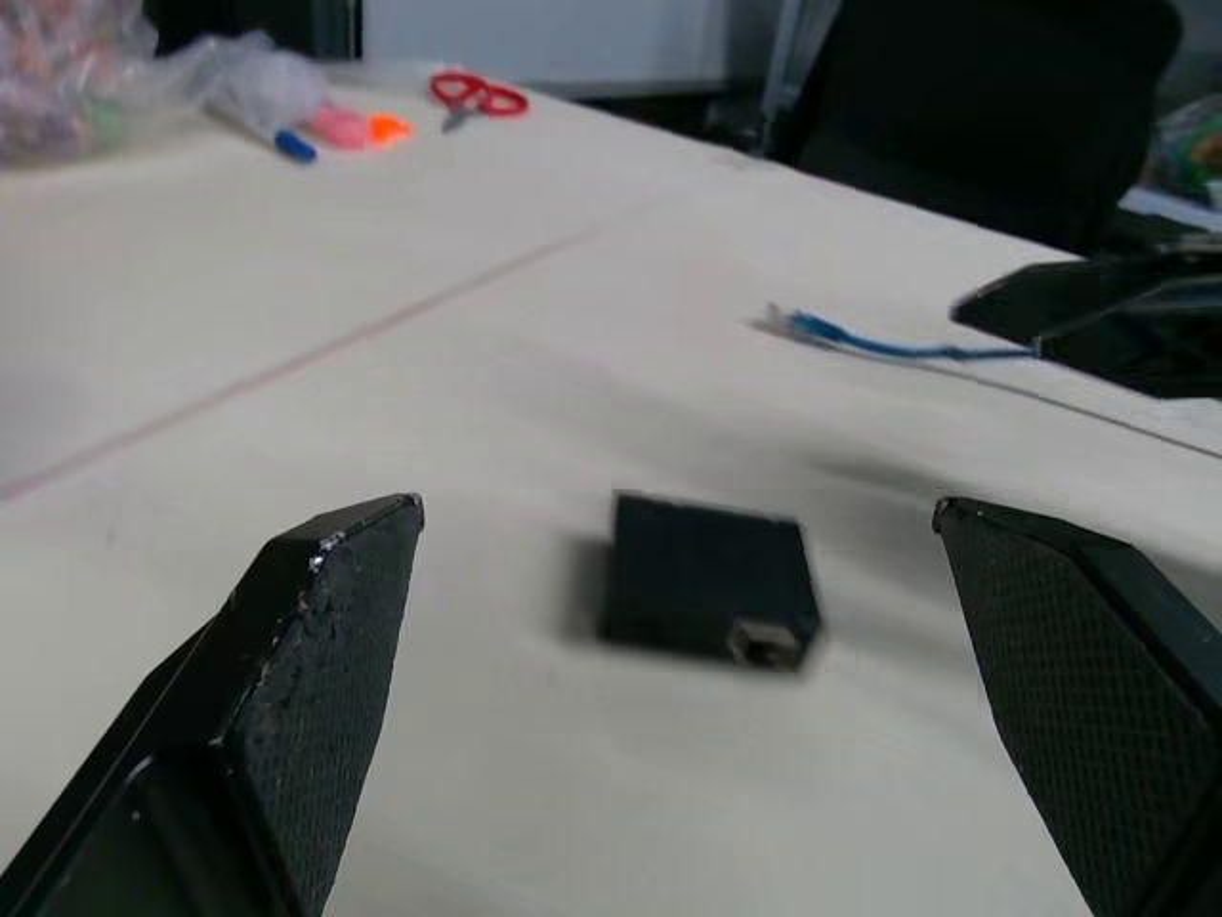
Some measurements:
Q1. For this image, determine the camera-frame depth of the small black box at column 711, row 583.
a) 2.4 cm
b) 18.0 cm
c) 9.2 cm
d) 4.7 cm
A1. b

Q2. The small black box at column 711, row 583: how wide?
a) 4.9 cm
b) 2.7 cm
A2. a

